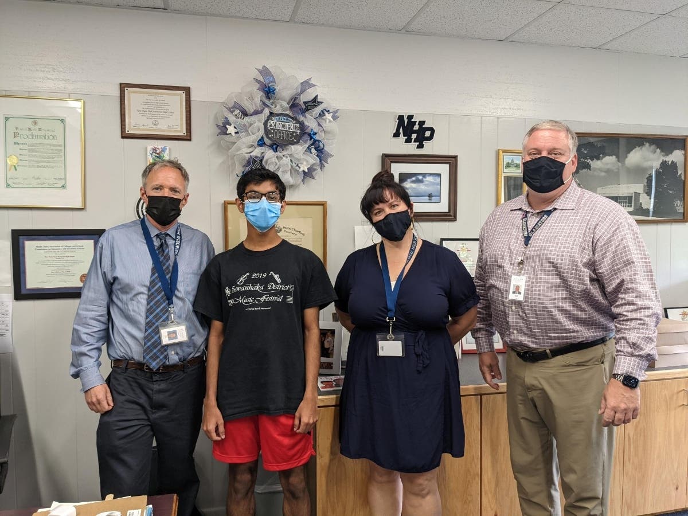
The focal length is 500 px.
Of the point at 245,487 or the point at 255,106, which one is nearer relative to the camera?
the point at 245,487

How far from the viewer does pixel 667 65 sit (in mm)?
2973

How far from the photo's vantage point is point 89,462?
237cm

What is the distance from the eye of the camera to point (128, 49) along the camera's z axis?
232 centimetres

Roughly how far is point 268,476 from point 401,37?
2356 mm

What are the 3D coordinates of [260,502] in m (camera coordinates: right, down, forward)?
(-0.42, 1.21, 2.48)

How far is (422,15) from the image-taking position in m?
2.41

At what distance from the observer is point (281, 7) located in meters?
2.30

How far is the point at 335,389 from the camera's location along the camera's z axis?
216cm

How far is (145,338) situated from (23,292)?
3.01 ft

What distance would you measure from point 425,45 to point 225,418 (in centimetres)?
209

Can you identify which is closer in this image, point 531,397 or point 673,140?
point 531,397

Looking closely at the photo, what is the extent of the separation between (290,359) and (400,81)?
1.63 meters

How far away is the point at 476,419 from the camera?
218cm

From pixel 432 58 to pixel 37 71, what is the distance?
1.90 metres

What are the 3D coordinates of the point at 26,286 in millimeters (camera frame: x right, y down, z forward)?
(-1437, 131, 2262)

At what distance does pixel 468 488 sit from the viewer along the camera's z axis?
2.19 meters

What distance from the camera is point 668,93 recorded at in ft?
9.78

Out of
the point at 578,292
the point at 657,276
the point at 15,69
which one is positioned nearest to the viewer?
the point at 578,292

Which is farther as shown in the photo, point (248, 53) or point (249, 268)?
point (248, 53)

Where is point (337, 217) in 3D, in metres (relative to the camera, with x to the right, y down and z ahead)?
(-0.03, -0.21, 2.59)

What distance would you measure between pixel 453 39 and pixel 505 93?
16.3 inches

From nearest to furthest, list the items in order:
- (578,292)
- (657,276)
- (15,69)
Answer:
(578,292) < (15,69) < (657,276)
